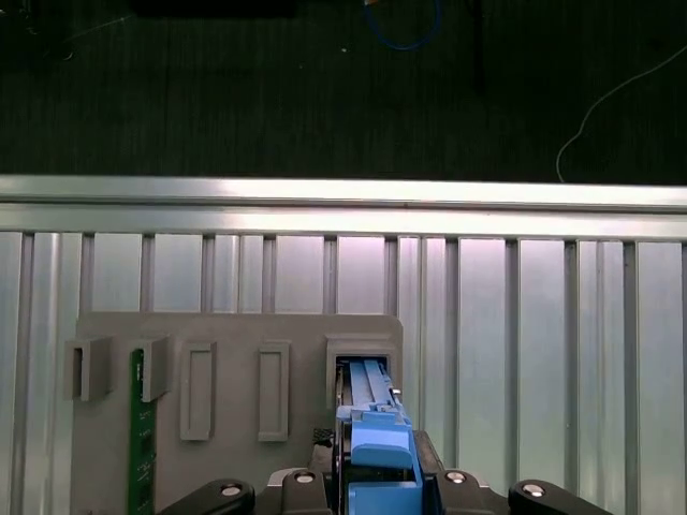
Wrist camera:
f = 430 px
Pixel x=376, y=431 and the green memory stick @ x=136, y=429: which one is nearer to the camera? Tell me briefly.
Out of pixel x=376, y=431 and the green memory stick @ x=136, y=429, closest to the camera is pixel x=376, y=431.
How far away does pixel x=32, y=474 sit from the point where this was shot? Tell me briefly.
Pixel x=32, y=474 appears at a camera distance of 26.7 centimeters.
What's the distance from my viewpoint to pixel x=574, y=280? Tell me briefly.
The distance from the camera to pixel x=574, y=280 is 28.0 centimeters.
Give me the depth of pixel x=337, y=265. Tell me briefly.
The z-distance from the camera to pixel x=337, y=265 is 27.7 centimeters.
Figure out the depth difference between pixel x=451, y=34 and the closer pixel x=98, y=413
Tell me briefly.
Subtracting the depth of pixel x=98, y=413 from that of pixel x=451, y=34 gives 83.9 centimeters.
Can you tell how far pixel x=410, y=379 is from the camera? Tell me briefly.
The estimated depth of pixel x=410, y=379 from the camera is 27.5 centimeters.
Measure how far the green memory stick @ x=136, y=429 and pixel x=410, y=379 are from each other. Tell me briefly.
Straight-line distance, the green memory stick @ x=136, y=429 to pixel x=410, y=379: 16.7 centimeters.
